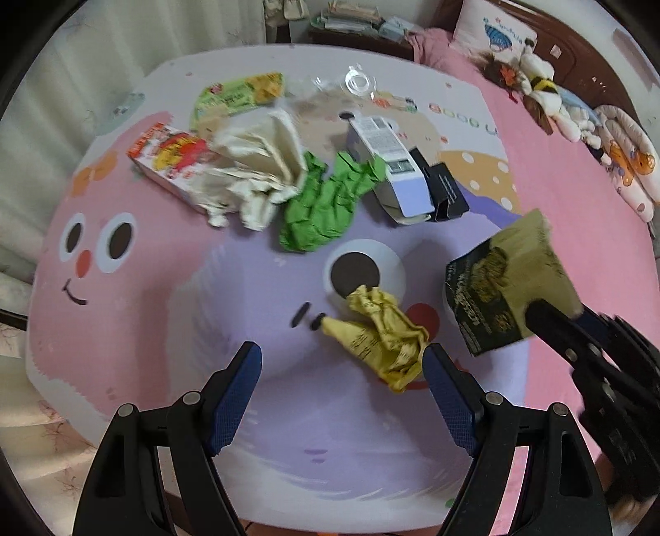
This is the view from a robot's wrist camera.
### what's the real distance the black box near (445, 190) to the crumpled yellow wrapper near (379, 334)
About 12.4 centimetres.

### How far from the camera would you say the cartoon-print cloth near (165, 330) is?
About 17.2 centimetres.

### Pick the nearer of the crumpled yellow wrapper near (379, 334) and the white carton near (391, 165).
The crumpled yellow wrapper.

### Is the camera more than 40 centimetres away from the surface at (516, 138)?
Yes.

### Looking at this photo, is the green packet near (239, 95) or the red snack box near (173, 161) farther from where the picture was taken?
The green packet.

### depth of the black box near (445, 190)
About 18.3 centimetres.

